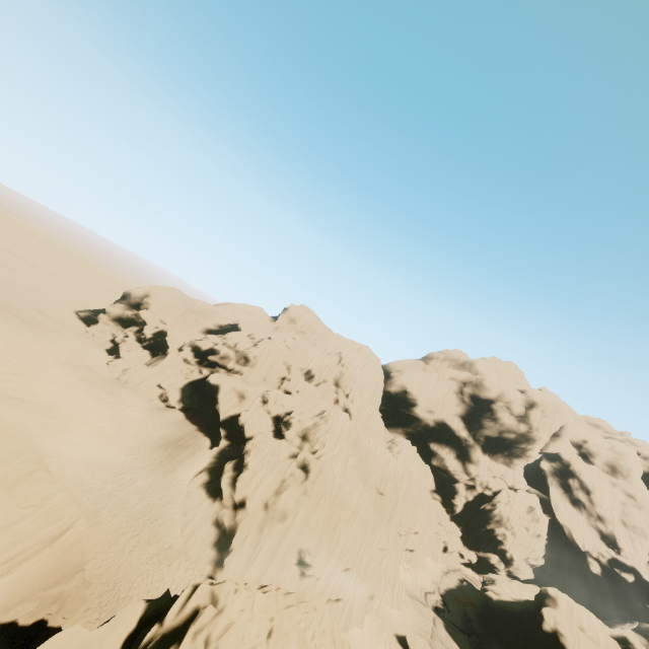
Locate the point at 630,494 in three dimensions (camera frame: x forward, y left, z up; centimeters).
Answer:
(7400, -6972, -3873)

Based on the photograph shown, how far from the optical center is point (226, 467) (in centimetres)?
3391

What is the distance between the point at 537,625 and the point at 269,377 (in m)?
47.8

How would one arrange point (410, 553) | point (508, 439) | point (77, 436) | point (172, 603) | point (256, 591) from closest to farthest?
point (172, 603)
point (256, 591)
point (77, 436)
point (410, 553)
point (508, 439)

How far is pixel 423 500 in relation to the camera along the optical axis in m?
53.3

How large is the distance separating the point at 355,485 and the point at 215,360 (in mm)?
32249

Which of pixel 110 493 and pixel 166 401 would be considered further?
pixel 166 401

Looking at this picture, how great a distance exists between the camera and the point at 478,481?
65312 mm

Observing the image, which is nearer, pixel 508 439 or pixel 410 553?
pixel 410 553

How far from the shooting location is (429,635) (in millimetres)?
37562

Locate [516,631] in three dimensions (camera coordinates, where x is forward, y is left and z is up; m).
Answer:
(41.06, -24.32, -38.82)

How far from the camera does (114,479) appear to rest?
93.9 ft

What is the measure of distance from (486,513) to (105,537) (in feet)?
212

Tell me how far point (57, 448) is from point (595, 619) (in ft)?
200

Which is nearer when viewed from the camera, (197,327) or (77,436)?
(77,436)

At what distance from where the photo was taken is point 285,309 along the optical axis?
73562mm

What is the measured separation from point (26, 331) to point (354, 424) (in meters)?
44.4

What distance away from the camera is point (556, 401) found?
74750 mm

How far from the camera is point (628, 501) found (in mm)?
72375

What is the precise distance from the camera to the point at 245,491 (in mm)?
30953

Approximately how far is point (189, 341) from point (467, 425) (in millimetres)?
62844

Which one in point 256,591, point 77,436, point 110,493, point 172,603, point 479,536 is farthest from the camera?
point 479,536

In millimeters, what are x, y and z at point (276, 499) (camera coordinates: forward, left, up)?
(30281, 4495, -16323)
